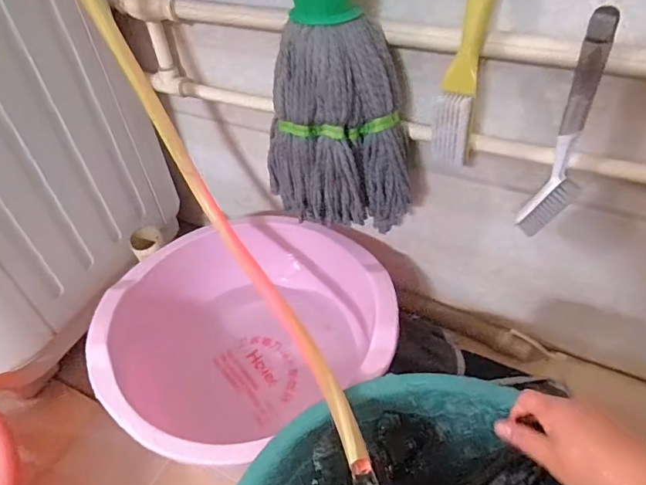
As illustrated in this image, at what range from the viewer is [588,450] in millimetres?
356

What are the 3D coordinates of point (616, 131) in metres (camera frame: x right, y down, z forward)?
(0.313, -0.118, 0.501)

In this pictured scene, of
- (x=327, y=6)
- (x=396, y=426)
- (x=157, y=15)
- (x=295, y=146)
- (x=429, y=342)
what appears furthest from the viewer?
(x=429, y=342)

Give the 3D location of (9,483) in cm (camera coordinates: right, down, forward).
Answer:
(-34.6, 26.5, 52.1)

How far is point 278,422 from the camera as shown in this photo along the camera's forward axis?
26.11 inches

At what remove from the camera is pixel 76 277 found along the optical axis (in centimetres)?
68.7

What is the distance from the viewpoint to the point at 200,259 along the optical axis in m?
0.76

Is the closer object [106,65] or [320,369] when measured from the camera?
[320,369]

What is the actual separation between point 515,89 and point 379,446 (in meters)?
0.41

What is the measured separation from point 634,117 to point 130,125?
2.134 ft

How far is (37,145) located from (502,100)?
1.819 feet

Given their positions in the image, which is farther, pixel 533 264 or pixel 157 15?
pixel 533 264

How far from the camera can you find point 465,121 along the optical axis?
47.5cm

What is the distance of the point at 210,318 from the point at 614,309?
24.03 inches

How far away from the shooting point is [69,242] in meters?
0.66

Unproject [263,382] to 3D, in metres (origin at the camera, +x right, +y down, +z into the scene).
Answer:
(-0.092, 0.216, 0.726)

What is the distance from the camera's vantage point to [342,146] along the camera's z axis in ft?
1.71

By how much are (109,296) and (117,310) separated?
0.108ft

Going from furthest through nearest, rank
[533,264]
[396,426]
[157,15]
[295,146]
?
[533,264] > [157,15] > [295,146] > [396,426]

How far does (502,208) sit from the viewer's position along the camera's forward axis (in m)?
0.63

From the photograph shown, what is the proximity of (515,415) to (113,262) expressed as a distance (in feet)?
2.01

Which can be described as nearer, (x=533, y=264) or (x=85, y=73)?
(x=85, y=73)

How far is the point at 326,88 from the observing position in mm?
477
